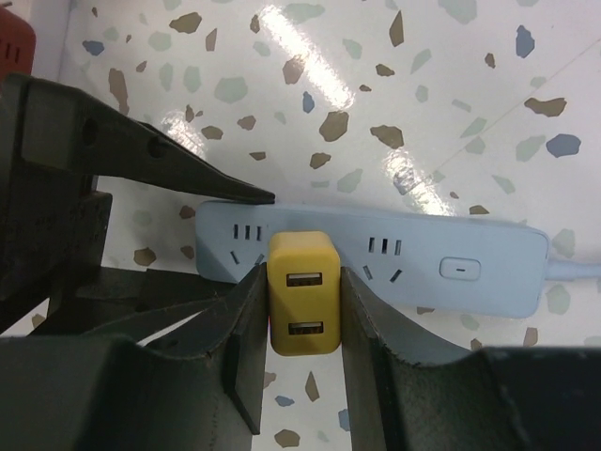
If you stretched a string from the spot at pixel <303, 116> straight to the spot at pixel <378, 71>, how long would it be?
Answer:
4.8 cm
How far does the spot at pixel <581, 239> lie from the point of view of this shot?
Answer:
19.0 cm
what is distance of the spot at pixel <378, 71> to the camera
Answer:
20.2 cm
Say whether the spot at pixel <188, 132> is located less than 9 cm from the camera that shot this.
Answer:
No
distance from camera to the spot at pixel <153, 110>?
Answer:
22.8 cm
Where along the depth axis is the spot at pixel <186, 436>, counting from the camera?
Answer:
6.1 cm
